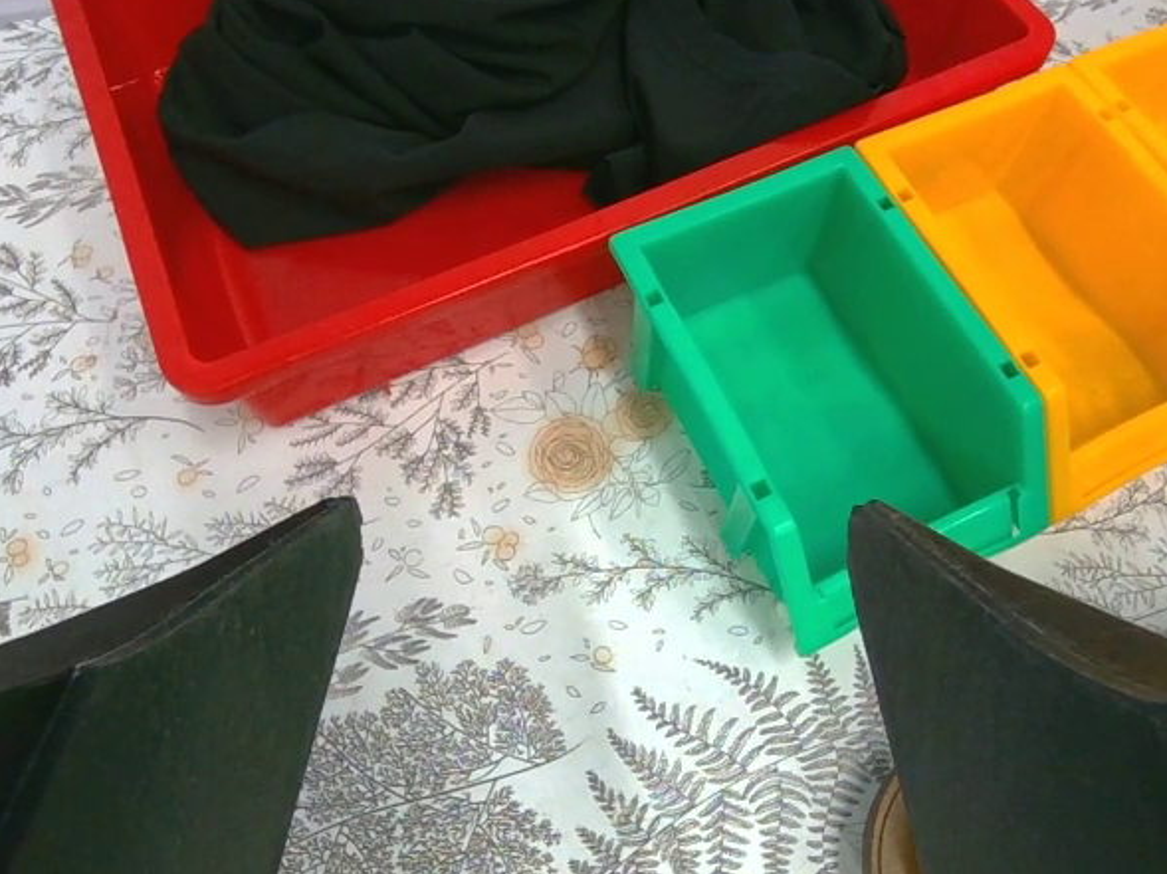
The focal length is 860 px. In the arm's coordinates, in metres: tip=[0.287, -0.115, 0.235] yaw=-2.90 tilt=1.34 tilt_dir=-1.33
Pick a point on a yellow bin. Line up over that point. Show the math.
Yellow bin: pixel (1124, 292)
Where the gripper would land: (618, 704)
Offset right in the image ≈ 0.245 m
Offset up in the image ≈ 0.186 m
Image right, in the arm's axes = (cos(yaw), sin(yaw)) = (cos(-2.90), sin(-2.90)) = (-0.971, -0.239)
Image up, in the arm's axes = (-sin(yaw), cos(yaw)) = (0.239, -0.971)
Move = offset right · image right + offset up · image up = 0.245 · (-0.971, -0.239) + 0.186 · (0.239, -0.971) = (-0.193, -0.239) m
Target = tip + move = (0.287, -0.115) + (-0.193, -0.239) = (0.094, -0.354) m
Distance to move = √((-0.193)² + (-0.239)²) = 0.307 m
Lined up to begin with (within 0.02 m)? 0.307 ≥ 0.02, so no
